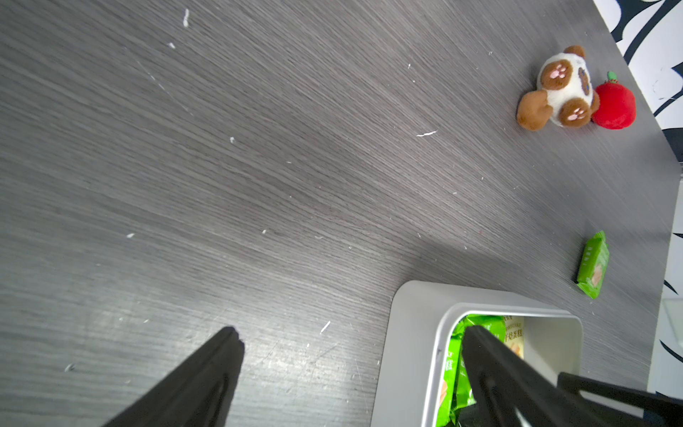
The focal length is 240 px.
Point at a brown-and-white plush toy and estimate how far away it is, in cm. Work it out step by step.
Location: (565, 100)
Endpoints: (519, 104), (589, 82)
Size in the image = √((589 − 519)² + (104 − 82)²) = 73 px
Actual size ≈ 8.1 cm
Depth = focal length × actual size / size in the image = 240 × 8.1 / 73 = 26.6 cm
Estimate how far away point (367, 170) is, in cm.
19.1
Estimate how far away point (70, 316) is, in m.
0.12
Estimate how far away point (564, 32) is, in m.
0.32
